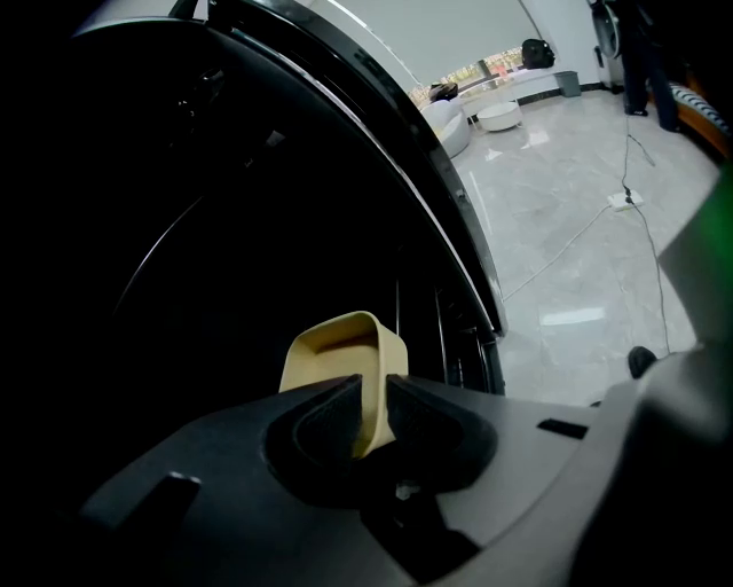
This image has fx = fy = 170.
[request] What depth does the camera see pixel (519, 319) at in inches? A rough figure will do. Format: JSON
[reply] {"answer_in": 23}
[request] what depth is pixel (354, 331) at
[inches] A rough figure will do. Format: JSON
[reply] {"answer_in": 6}
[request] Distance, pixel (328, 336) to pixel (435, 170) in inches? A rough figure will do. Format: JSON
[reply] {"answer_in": 8}
